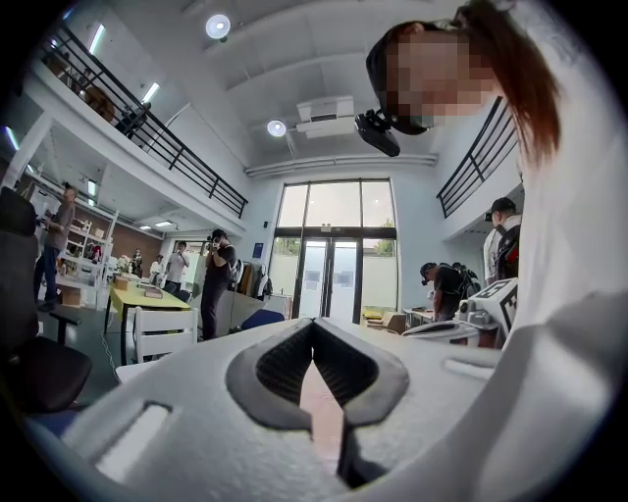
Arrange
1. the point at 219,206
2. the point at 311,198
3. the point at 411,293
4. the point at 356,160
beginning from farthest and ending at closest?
the point at 311,198, the point at 356,160, the point at 219,206, the point at 411,293

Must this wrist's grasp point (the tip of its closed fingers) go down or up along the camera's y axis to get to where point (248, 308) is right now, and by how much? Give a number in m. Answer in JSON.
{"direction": "down", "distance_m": 1.221}

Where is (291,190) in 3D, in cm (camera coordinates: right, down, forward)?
(-76.6, -200.8, 502.0)

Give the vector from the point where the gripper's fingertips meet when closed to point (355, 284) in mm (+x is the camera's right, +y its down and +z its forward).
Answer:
(1065, 903, 3548)

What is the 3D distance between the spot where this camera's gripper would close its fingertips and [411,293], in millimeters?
3847

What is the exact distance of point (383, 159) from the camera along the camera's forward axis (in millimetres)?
3817

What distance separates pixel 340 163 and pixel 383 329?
4.512 meters

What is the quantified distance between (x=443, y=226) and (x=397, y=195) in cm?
151.5

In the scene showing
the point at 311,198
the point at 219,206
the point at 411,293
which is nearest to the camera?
the point at 411,293

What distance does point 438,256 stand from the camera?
3.088 m

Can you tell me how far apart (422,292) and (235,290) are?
4466 mm

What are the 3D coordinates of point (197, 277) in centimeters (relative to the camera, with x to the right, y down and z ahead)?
(-372.3, 98.3, 402.6)

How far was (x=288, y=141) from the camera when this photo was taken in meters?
4.002

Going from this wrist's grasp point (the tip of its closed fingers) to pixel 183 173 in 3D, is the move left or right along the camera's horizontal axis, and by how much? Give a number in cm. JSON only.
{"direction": "left", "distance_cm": 304.2}

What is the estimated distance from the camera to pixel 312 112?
9.948ft

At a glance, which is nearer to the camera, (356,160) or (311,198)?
(356,160)

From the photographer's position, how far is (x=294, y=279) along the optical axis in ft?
13.305

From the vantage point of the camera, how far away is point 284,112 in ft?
11.804

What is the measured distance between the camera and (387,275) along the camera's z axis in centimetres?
356.4

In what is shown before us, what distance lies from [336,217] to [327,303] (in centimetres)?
244.8

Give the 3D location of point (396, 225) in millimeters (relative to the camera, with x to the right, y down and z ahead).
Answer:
(2228, -604, 3658)

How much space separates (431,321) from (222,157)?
6239 millimetres

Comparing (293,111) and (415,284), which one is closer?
(415,284)

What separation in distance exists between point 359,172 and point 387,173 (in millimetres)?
865

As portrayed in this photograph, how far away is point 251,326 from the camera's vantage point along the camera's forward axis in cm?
118.6

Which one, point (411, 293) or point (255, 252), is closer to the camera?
point (411, 293)

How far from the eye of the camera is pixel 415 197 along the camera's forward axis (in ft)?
12.037
